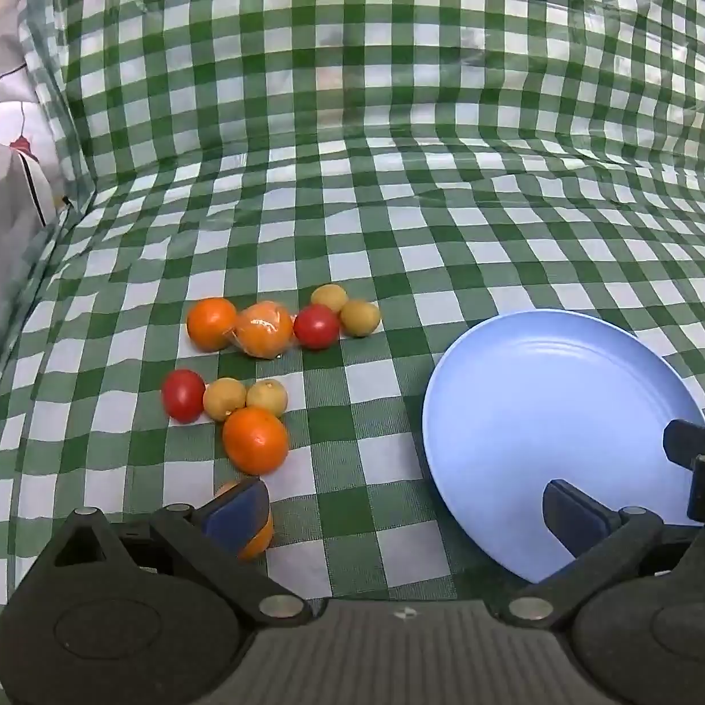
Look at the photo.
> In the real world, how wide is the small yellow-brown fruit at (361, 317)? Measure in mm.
28 mm.
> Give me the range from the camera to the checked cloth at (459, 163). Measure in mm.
450 mm.
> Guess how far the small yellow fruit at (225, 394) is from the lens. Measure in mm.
238 mm.
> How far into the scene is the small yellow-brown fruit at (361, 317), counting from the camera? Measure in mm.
291 mm.
